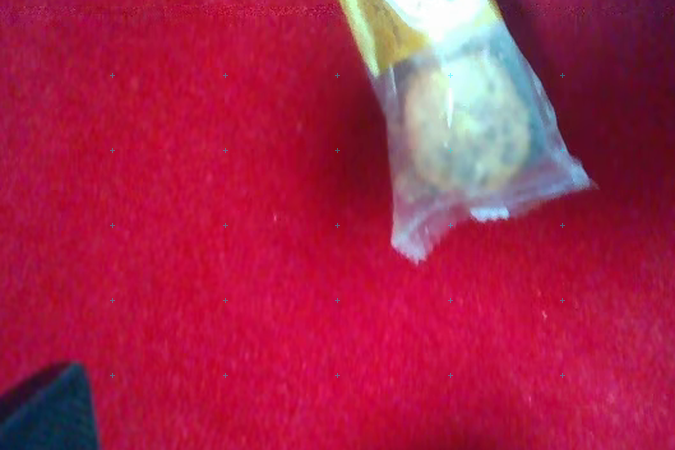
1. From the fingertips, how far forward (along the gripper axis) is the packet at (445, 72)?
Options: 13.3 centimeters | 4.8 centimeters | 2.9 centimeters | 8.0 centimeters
8.0 centimeters
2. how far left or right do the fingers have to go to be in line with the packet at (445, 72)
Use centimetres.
0.9 centimeters right.
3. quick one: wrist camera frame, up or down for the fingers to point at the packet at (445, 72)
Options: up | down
up
